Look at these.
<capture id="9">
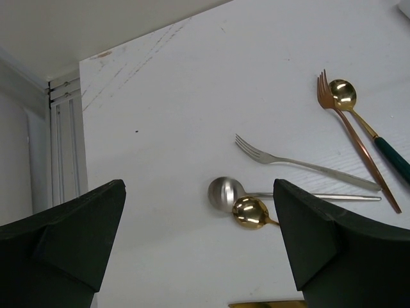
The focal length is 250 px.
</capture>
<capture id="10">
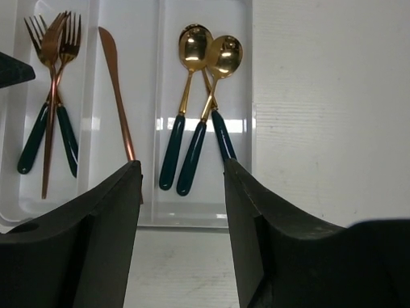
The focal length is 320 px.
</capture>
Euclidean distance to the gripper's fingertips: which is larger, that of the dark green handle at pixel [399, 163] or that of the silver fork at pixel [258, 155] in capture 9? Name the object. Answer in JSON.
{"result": "dark green handle"}

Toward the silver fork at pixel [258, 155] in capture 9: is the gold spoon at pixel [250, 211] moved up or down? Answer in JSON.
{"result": "up"}

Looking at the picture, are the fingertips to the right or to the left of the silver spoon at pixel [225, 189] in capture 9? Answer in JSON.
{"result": "left"}

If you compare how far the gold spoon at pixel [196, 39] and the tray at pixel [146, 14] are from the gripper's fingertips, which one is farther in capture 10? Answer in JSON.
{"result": "tray"}

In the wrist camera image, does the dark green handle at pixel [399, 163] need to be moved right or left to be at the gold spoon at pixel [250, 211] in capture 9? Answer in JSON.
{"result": "left"}

